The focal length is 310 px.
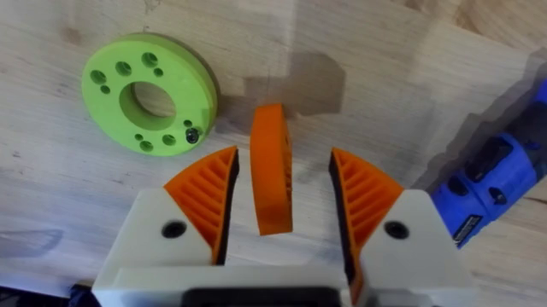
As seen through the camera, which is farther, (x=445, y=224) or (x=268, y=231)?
(x=445, y=224)

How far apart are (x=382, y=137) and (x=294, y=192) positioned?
3.59 inches

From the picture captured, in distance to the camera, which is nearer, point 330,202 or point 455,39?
point 455,39

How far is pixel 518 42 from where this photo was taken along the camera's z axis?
20.4 cm

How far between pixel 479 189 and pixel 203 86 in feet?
0.700

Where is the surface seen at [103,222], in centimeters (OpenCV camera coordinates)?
(-17.6, 7.5, 31.8)

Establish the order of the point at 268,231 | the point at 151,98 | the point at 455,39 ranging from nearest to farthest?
the point at 268,231 → the point at 455,39 → the point at 151,98

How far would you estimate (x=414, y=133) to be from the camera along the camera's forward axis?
0.247 metres

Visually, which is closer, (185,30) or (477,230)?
(185,30)

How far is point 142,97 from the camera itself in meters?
0.233

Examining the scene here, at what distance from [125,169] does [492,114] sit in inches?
11.92

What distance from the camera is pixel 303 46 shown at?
21.0cm

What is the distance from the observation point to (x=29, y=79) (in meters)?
0.228

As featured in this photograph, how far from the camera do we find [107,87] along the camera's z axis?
213 millimetres

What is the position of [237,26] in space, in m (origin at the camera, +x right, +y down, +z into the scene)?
(-0.026, -0.080, 0.203)

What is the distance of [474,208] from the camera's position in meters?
0.237

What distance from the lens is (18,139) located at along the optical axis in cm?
26.0

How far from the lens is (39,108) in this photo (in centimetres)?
24.2

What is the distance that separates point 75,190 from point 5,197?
7.2 centimetres

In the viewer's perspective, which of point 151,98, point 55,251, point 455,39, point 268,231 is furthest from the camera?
point 55,251

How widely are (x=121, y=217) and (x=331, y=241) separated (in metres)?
0.214

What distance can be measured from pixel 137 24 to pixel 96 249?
0.859 ft

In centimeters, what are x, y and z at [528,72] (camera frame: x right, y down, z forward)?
(17.4, -5.3, 21.6)
